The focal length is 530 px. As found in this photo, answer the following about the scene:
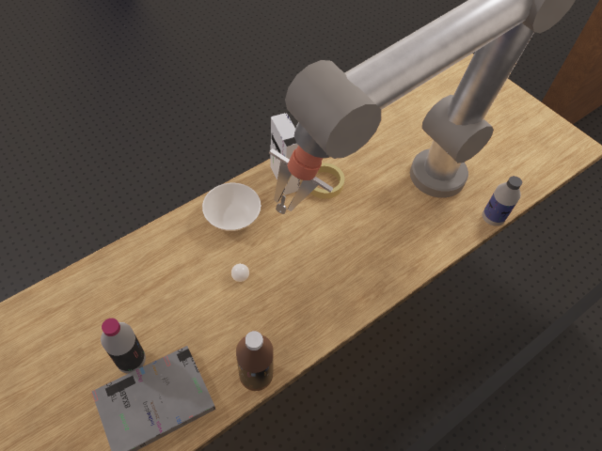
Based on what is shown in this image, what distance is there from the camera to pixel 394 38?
277.1 cm

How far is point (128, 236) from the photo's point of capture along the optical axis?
1.224 metres

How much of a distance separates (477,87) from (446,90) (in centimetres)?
47.7

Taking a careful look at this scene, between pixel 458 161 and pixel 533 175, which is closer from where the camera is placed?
pixel 458 161

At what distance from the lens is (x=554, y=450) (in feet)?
5.440

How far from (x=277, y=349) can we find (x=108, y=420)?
347 mm

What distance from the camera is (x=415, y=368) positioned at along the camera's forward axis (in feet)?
5.839

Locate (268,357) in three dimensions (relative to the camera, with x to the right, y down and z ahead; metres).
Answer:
(-0.058, 0.235, 0.939)

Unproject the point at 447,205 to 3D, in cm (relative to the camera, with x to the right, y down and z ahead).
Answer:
(36.2, -5.0, 132.3)

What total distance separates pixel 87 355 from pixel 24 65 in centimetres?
201.3

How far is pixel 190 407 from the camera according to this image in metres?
0.991

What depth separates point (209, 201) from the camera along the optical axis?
1.256 metres

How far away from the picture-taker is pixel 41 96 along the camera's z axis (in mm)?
2411

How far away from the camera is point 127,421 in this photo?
0.970 m

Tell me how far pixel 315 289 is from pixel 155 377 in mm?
382

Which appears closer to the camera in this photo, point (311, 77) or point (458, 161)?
point (311, 77)

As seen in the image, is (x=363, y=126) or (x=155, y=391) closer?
(x=363, y=126)
